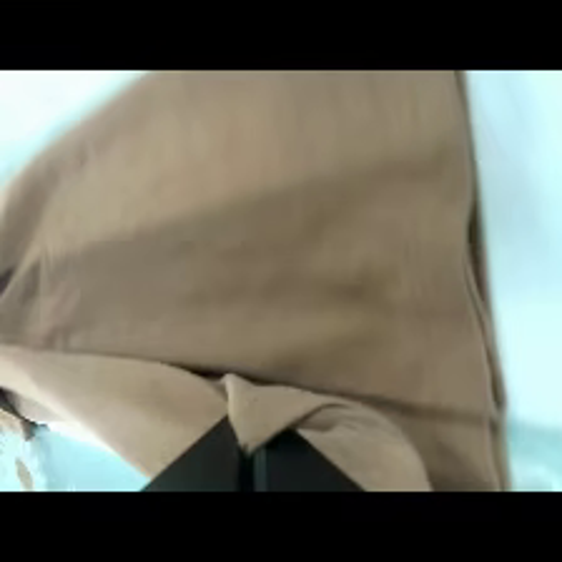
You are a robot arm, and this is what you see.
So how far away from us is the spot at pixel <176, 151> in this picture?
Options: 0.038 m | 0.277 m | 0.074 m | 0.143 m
0.277 m
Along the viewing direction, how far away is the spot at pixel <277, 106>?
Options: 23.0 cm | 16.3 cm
23.0 cm
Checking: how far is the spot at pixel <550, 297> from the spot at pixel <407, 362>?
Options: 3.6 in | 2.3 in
2.3 in
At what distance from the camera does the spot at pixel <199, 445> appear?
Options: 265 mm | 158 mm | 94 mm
158 mm
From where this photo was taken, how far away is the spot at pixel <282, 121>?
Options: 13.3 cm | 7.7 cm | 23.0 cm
23.0 cm
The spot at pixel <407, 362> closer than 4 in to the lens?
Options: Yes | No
No
